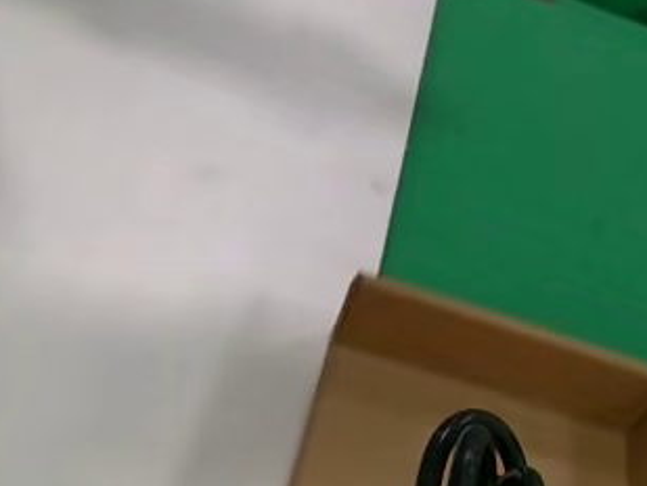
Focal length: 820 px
Please compare the surface at (x=520, y=3) and the surface at (x=407, y=97) and say which is nearer to the camera. Reply in plain English.
Closer: the surface at (x=407, y=97)

What depth does the camera see the surface at (x=415, y=103) at? A rough figure will do. Reply in plain English.
It's 59 cm away.

Compute the norm of the vector from the surface at (x=407, y=97) to the surface at (x=514, y=229). A rough figure will do. Reply in plain English.
~13 cm

At what distance from the camera does the surface at (x=514, y=229) appear? A rough figure will do. Reply in plain English.
About 53 cm.

